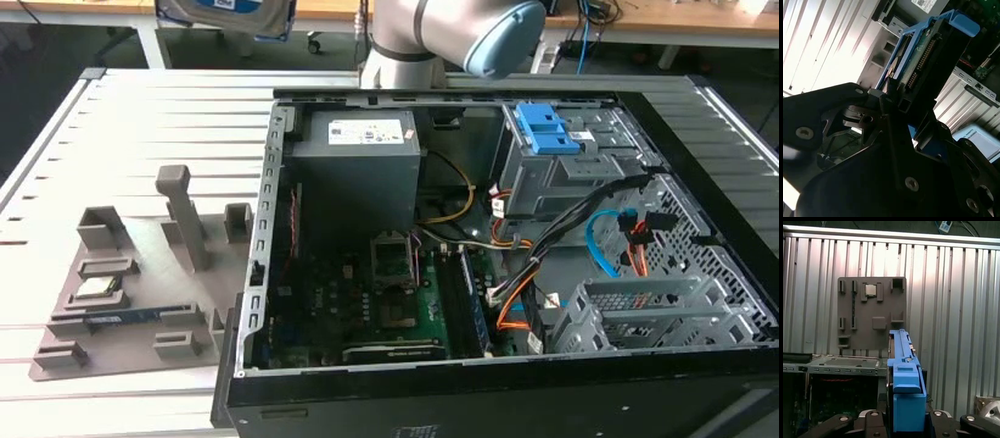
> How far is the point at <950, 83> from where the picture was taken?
560 millimetres
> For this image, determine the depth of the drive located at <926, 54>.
121 millimetres
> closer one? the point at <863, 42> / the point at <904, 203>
the point at <904, 203>
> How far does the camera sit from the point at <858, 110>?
108 millimetres
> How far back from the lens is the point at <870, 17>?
469 millimetres
